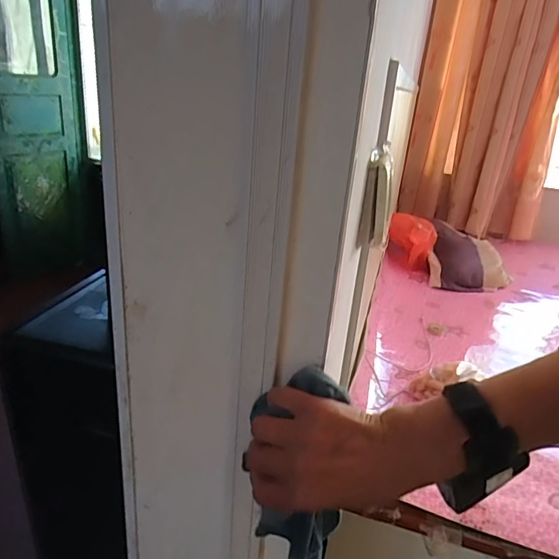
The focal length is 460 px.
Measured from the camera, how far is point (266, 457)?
0.346 meters

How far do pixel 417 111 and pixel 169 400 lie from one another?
2124 mm

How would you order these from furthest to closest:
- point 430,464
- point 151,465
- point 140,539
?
1. point 140,539
2. point 151,465
3. point 430,464

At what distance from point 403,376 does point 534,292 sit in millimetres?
982

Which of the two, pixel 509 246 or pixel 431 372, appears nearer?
pixel 431 372

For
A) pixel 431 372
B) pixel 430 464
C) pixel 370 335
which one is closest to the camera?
pixel 430 464

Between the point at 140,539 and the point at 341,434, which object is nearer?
the point at 341,434

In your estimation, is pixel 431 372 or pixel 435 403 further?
pixel 431 372

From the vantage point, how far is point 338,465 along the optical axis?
32.4 centimetres

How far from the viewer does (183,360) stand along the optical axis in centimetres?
41.6

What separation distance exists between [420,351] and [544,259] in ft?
3.983

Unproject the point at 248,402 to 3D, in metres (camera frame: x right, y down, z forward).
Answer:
(-0.028, 0.110, 0.412)

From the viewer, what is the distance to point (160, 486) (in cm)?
48.6

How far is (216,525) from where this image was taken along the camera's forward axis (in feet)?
1.579

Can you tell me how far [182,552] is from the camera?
515mm

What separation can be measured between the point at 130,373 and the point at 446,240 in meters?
1.532

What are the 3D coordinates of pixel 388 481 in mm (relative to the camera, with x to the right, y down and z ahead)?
(76, 142, 324)

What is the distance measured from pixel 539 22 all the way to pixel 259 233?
6.634 feet

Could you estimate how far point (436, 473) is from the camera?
32.2cm

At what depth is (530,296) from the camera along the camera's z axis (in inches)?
67.15

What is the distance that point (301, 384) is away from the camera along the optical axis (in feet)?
1.179

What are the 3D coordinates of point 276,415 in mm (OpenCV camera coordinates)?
(-2, 105, 358)

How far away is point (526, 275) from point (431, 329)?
0.813 m
